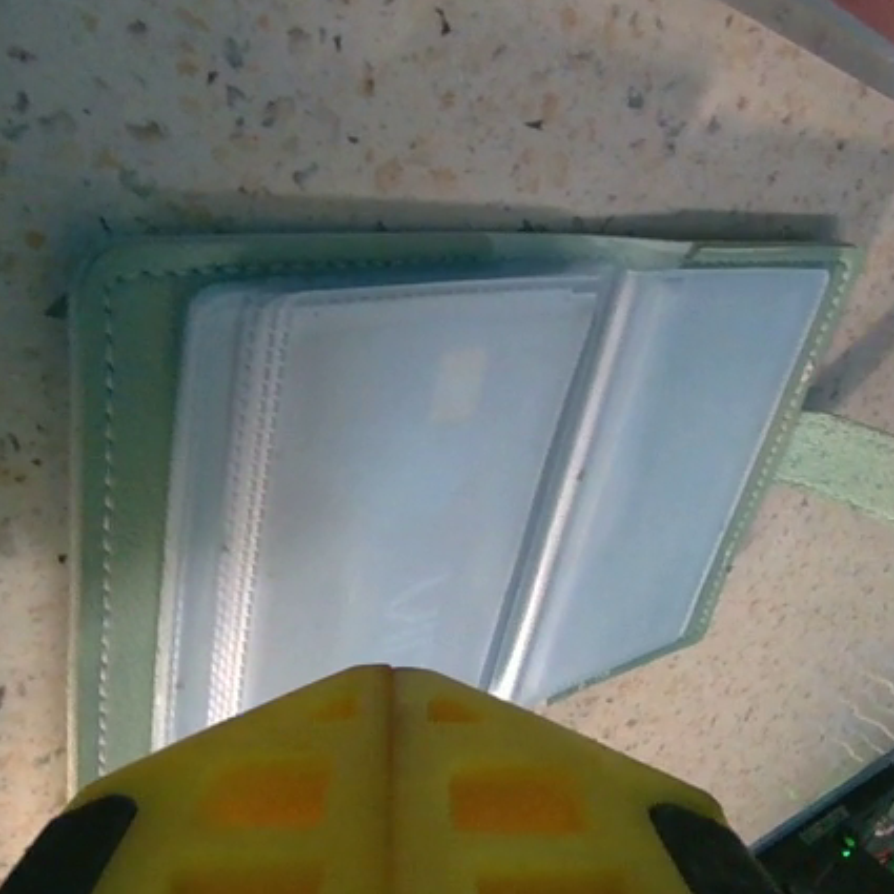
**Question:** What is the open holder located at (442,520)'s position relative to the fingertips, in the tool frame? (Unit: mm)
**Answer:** 8 to the right, 2 up, 35 forward

